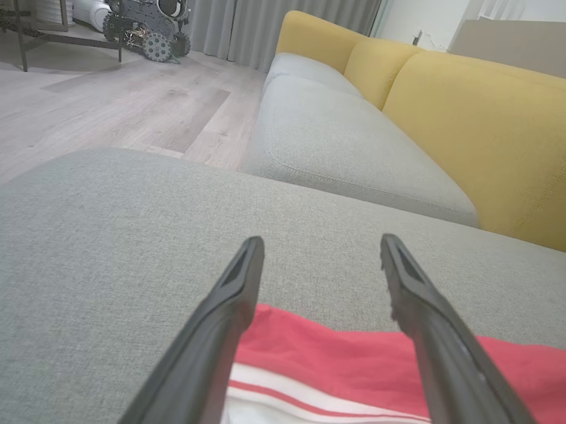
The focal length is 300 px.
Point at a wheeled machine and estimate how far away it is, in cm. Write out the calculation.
Position in the image: (144, 18)
Opposite edges: (102, 25), (184, 25)
Span in pixels = 184 − 102 = 82 px
Real span ≈ 61.3 cm
Distance from the camera = focal length × real span ÷ span in pixels = 300 × 61.3 ÷ 82 = 224.3 cm
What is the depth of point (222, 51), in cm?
317.0
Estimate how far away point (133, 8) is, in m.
2.23
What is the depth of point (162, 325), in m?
0.20
